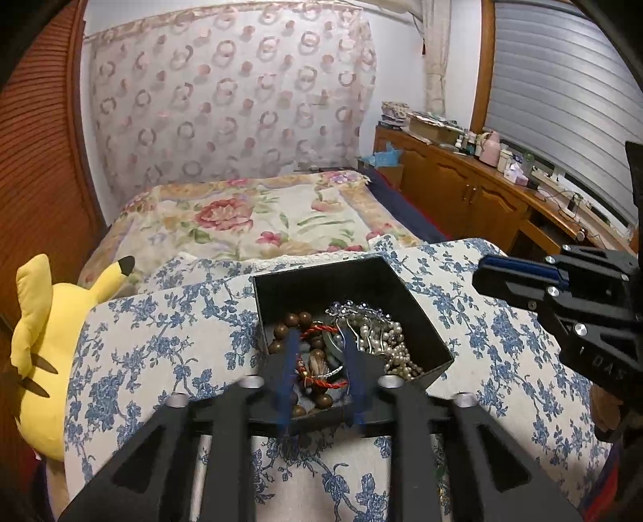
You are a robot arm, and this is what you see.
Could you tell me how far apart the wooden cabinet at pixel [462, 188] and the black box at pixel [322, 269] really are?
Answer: 1469 millimetres
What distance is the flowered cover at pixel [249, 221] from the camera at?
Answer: 923 millimetres
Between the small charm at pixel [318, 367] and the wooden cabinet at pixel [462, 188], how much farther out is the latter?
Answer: 1093 millimetres
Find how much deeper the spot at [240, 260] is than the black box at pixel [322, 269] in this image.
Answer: 489 millimetres
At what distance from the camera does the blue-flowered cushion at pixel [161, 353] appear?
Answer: 199 millimetres
